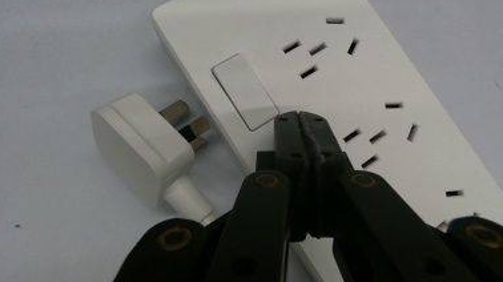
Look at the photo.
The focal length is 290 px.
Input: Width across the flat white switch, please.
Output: ~1.4cm
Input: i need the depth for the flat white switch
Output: ~11.4cm
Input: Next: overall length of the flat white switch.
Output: ~3.0cm
